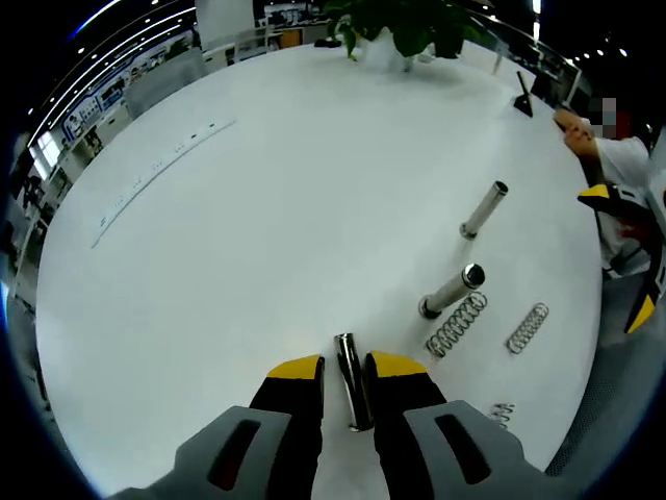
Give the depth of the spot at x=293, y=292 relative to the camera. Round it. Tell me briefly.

Approximately 14cm.

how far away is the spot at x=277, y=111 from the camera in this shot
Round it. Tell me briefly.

I'd estimate 27cm.

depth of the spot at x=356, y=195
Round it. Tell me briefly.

I'd say 19cm.

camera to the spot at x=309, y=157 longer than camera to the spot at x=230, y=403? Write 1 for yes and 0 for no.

1

